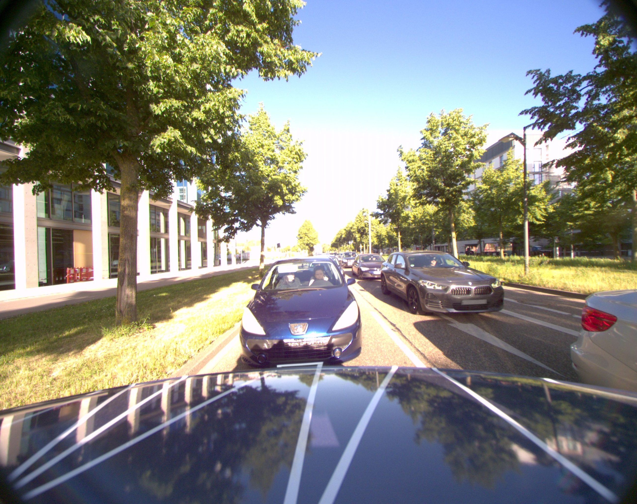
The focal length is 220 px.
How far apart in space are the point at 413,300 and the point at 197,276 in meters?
17.7

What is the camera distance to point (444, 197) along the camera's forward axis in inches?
554

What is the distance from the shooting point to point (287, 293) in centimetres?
458

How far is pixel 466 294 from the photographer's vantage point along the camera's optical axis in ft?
15.0

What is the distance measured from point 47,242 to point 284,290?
20.0m

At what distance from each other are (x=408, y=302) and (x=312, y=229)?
48894mm

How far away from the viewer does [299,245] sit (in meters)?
54.0

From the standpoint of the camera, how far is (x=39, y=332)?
5.07 meters

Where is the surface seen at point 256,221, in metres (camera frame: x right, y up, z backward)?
(-4.20, 2.19, -14.81)

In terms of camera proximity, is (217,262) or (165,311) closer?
(165,311)

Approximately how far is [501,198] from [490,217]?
220cm

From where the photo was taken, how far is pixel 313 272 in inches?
171

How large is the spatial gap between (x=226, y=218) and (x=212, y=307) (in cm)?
724

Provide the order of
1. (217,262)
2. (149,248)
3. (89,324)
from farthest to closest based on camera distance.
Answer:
(217,262) → (149,248) → (89,324)

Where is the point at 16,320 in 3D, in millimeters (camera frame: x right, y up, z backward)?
(-8417, -1838, -6210)

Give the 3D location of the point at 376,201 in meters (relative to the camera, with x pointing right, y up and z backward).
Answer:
(6.18, 5.72, -24.25)

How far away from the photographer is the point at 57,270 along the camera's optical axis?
1427 cm

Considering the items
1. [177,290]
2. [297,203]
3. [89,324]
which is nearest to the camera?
[89,324]

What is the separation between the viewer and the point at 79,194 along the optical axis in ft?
16.9

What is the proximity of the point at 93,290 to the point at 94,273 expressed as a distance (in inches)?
262

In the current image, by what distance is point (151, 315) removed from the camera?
21.0ft

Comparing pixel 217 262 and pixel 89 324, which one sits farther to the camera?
pixel 217 262

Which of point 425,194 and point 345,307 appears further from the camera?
point 425,194
